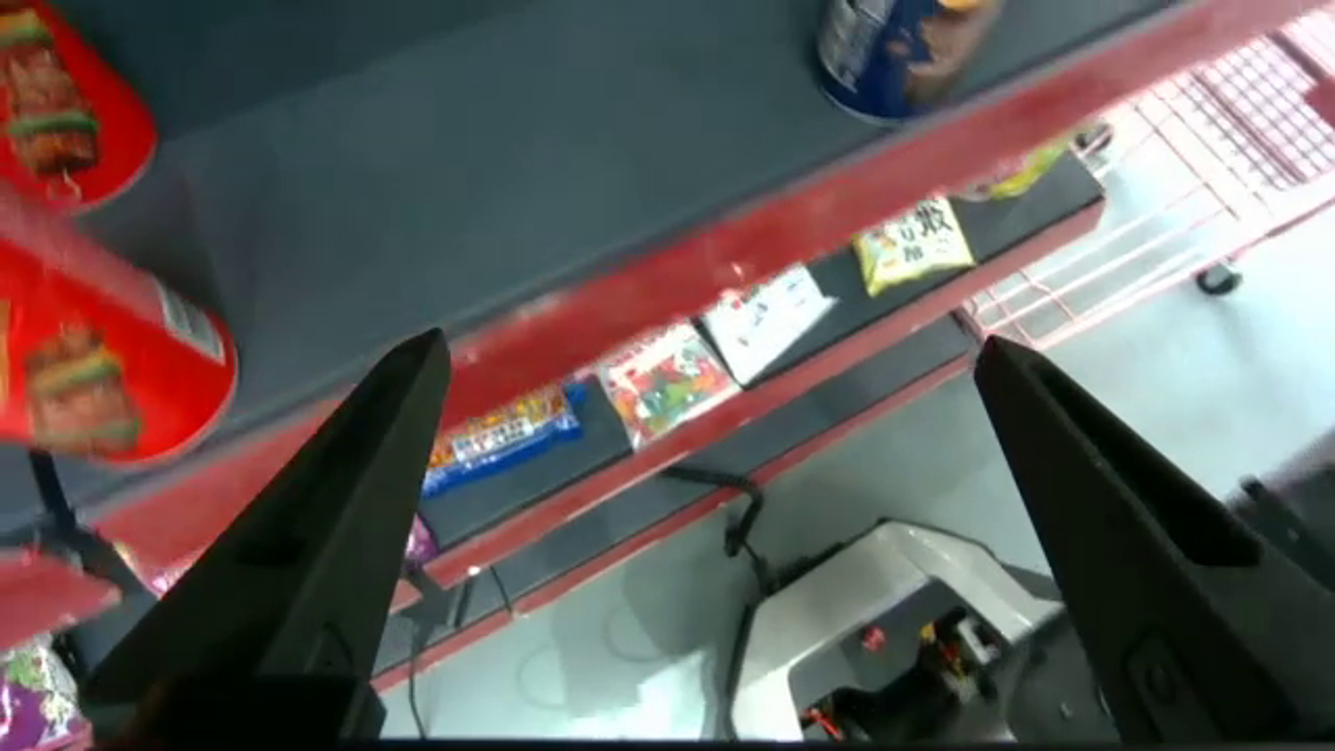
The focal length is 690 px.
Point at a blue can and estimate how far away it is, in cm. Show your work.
Position in the image: (897, 44)
Opposite edges: (820, 61), (966, 61)
Apparent span = 966 − 820 = 146 px
Actual span ≈ 6.0 cm
Depth = focal length × actual span ÷ apparent span = 690 × 6.0 ÷ 146 = 28.4 cm
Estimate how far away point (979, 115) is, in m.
0.317
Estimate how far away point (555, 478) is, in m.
0.658
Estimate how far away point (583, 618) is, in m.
1.094
